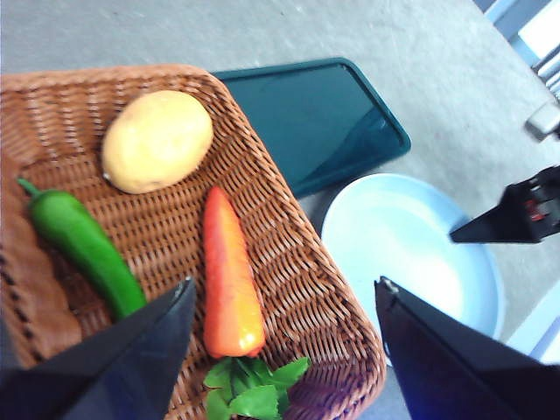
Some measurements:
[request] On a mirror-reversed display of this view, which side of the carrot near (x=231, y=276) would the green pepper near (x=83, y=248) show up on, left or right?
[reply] right
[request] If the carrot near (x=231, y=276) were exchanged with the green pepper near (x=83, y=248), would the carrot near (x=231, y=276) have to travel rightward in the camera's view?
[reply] no
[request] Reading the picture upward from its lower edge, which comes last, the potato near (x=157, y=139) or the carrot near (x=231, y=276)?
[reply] the potato
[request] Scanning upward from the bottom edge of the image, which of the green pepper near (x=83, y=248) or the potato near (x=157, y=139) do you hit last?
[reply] the potato
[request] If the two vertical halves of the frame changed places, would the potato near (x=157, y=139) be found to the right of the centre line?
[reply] yes
